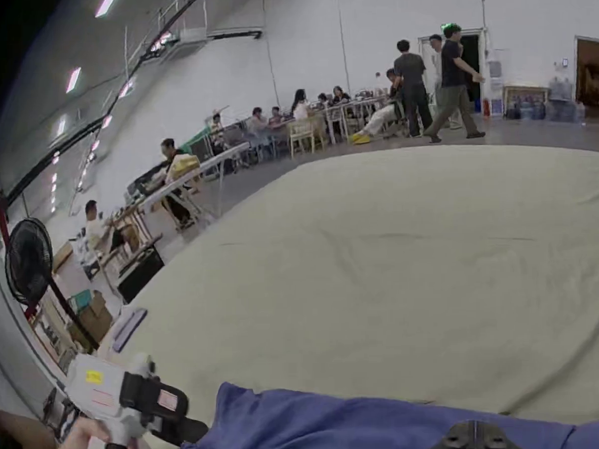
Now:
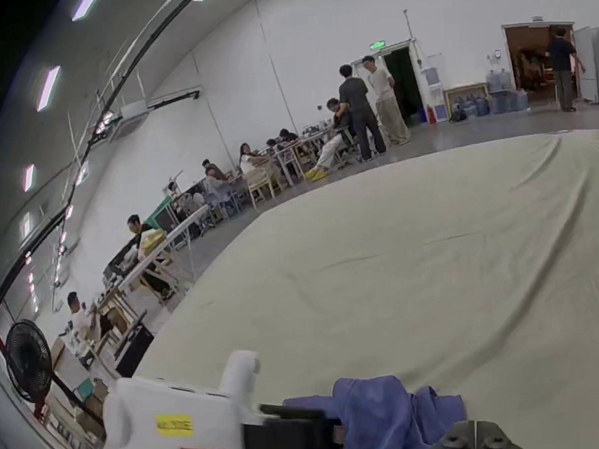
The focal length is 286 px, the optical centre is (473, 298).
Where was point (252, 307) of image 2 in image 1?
[279, 260]
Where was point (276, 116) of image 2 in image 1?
[333, 72]
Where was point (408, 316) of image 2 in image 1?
[465, 314]
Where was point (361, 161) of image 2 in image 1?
[408, 136]
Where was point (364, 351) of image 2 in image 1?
[409, 342]
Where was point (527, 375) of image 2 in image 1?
[591, 408]
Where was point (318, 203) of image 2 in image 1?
[365, 167]
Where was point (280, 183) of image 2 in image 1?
[322, 140]
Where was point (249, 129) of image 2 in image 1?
[303, 80]
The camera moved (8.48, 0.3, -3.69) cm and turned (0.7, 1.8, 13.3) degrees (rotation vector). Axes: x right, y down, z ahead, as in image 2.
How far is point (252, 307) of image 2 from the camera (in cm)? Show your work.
Match in image 1: (279, 260)
Lens distortion: too large to triangulate
Depth by eye ≈ 58.5 cm
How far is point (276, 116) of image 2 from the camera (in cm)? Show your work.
Match in image 1: (333, 72)
Lens distortion: too large to triangulate
Depth by eye ≈ 519.4 cm
